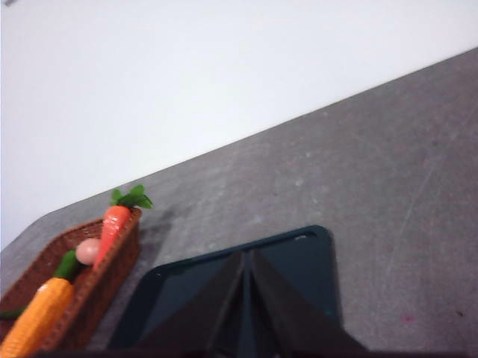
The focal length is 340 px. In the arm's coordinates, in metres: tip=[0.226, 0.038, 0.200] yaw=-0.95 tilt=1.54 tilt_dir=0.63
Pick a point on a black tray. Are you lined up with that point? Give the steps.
Black tray: at (299, 261)
Spot straight below the gripper: below the picture
Error right in the picture ≈ -0.018 m
Error up in the picture ≈ 0.203 m
Picture right, in the arm's axes = (cos(yaw), sin(yaw)) = (cos(-0.95), sin(-0.95)) = (0.582, -0.813)
Picture up, in the arm's axes = (-sin(yaw), cos(yaw)) = (0.813, 0.582)
Move = error right × picture right + error up × picture up = -0.018 × (0.582, -0.813) + 0.203 × (0.813, 0.582) = (0.155, 0.133) m
New position = tip + move = (0.226, 0.038) + (0.155, 0.133) = (0.381, 0.171) m
Distance to move = √(0.155² + 0.133²) = 0.204 m
Lined up (within 0.02 m)? 0.204 ≥ 0.02, so no
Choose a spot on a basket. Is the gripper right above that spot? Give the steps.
Basket: at (89, 287)
Spot straight below the gripper: below the picture
Error right in the picture ≈ -0.262 m
Error up in the picture ≈ 0.225 m
Picture right, in the arm's axes = (cos(yaw), sin(yaw)) = (cos(-0.95), sin(-0.95)) = (0.582, -0.813)
Picture up, in the arm's axes = (-sin(yaw), cos(yaw)) = (0.813, 0.582)
Move = error right × picture right + error up × picture up = -0.262 × (0.582, -0.813) + 0.225 × (0.813, 0.582) = (0.030, 0.344) m
New position = tip + move = (0.226, 0.038) + (0.030, 0.344) = (0.256, 0.382) m
Distance to move = √(0.030² + 0.344²) = 0.345 m
Lined up (within 0.02 m)? 0.345 ≥ 0.02, so no
